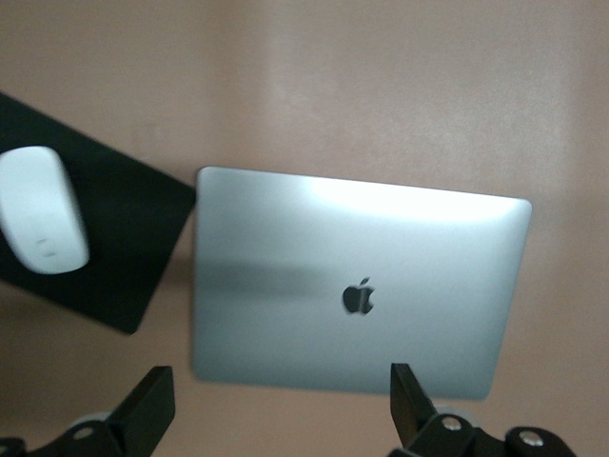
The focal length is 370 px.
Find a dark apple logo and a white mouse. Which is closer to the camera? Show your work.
Dark apple logo: at (358, 295), depth ~ 35.1 cm
White mouse: at (40, 222), depth ~ 31.0 cm
Compare the depths: 31.0 < 35.1
Answer: white mouse
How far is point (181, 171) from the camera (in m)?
0.328
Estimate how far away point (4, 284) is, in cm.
34.4
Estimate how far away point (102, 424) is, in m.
0.109
